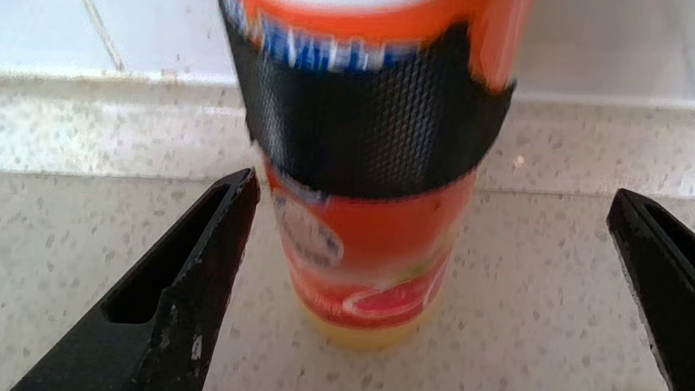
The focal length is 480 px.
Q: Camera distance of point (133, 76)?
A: 19.5 centimeters
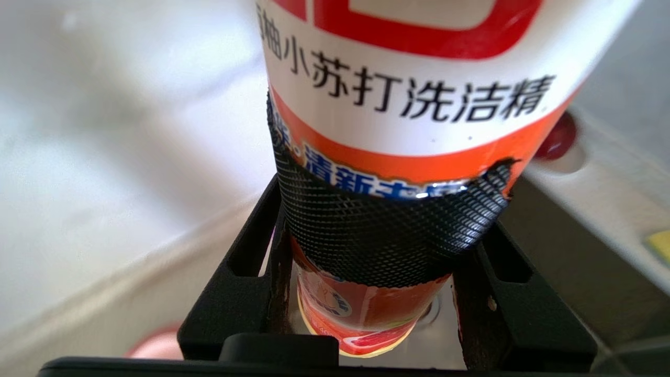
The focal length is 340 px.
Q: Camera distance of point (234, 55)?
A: 37.5 centimeters
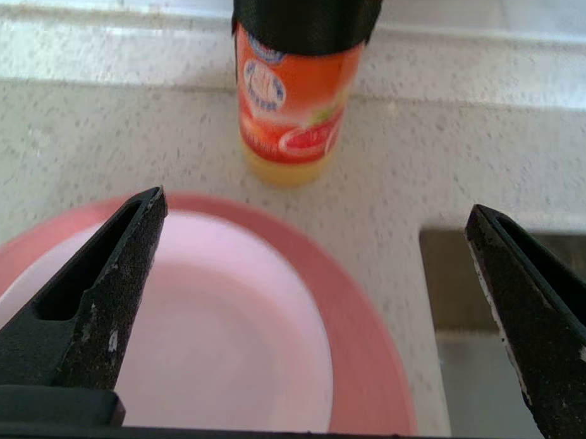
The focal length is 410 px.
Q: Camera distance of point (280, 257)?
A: 17.8 centimeters
